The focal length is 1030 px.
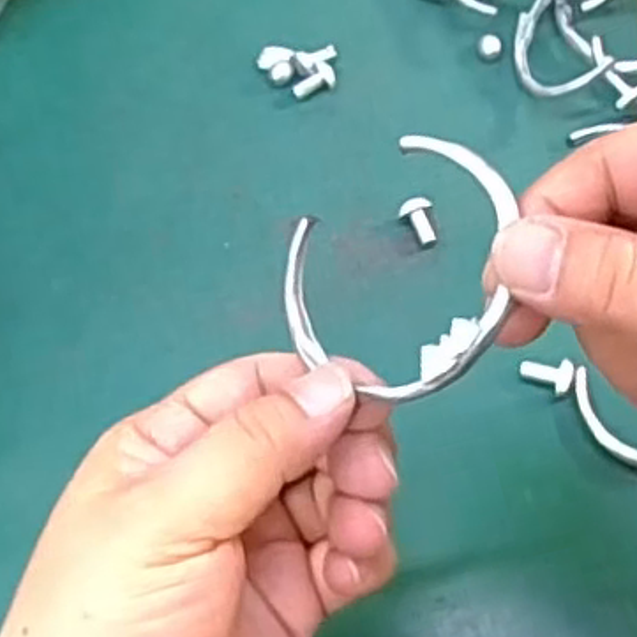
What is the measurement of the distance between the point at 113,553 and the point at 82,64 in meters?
0.272

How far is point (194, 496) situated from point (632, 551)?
0.541 feet

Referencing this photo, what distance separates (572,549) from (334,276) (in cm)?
12.9

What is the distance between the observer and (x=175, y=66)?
42.7 centimetres

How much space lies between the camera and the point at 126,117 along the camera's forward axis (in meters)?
0.418

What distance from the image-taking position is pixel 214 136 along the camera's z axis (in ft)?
1.340

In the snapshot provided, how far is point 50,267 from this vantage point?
15.53 inches

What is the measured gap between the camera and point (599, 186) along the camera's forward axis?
0.715 ft

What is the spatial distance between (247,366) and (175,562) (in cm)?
6.0

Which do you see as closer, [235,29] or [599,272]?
[599,272]

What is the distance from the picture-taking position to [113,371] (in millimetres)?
374

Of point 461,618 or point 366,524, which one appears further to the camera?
point 461,618

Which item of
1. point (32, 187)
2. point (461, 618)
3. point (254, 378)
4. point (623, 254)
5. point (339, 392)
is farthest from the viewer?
point (32, 187)

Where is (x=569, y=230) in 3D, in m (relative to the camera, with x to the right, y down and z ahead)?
(0.051, -0.018, 0.208)

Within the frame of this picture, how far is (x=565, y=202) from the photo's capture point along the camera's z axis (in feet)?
0.721

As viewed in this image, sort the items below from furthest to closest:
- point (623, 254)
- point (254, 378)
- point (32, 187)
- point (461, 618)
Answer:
1. point (32, 187)
2. point (461, 618)
3. point (254, 378)
4. point (623, 254)

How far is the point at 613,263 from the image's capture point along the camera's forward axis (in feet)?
0.659

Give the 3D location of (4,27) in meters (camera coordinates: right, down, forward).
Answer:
(-0.137, -0.127, 0.449)

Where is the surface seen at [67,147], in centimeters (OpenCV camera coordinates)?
(-10.1, -6.9, 41.6)

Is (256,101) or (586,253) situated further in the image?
(256,101)

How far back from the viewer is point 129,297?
1.262ft

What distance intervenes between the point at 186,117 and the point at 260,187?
0.155ft
